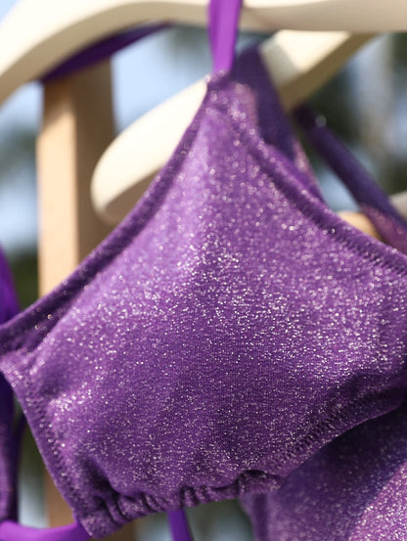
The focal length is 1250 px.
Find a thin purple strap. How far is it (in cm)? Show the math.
Position in the image: (102, 51)
Opposite edges: (41, 79), (167, 23)
Size in the image = √((167 − 41)² + (79 − 23)²) = 138 px
True size ≈ 8.1 cm
Distance = focal length × true size ÷ size in the image = 1250 × 8.1 ÷ 138 = 73.4 cm
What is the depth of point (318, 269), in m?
0.556
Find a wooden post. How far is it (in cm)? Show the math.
Position in the image: (68, 196)
Opposite edges: (61, 524), (76, 74)
Size in the image = √((76 − 61)² + (524 − 74)²) = 450 px
True size ≈ 25.7 cm
Distance = focal length × true size ÷ size in the image = 1250 × 25.7 ÷ 450 = 71.4 cm
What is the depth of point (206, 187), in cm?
57.7
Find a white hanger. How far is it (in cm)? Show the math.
Position in the image: (178, 112)
Opposite edges: (92, 187), (368, 36)
Size in the image = √((368 − 92)² + (187 − 36)²) = 315 px
True size ≈ 16.4 cm
Distance = focal length × true size ÷ size in the image = 1250 × 16.4 ÷ 315 = 65.1 cm
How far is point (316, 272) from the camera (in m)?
0.555
